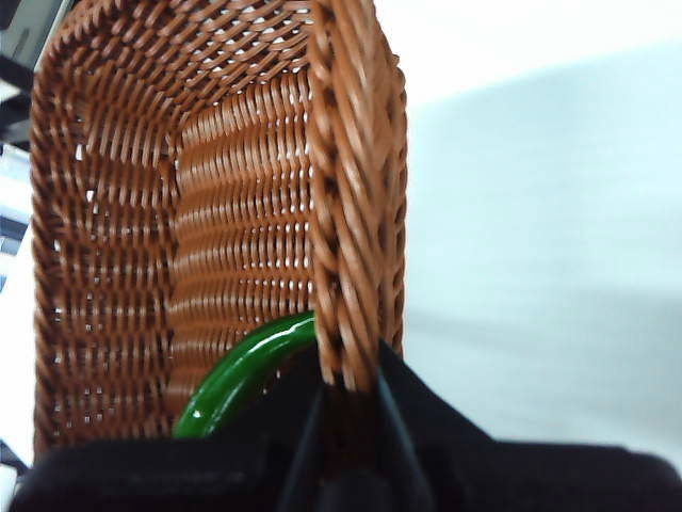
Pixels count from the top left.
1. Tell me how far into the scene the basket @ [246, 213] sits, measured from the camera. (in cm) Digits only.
22.0
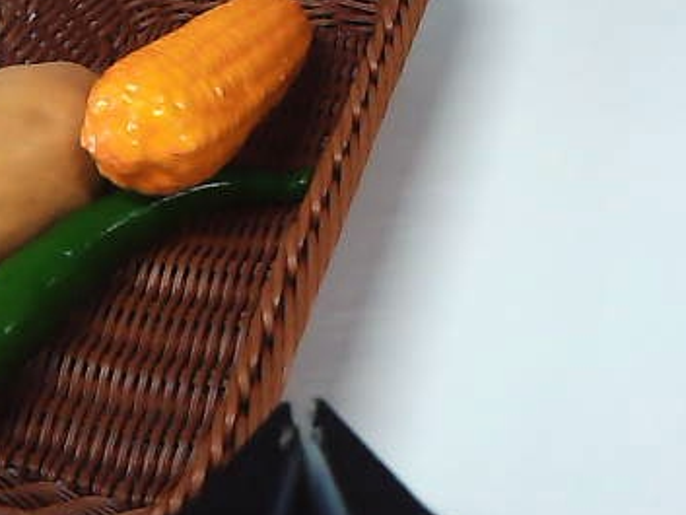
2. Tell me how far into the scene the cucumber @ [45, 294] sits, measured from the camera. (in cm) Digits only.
28.8
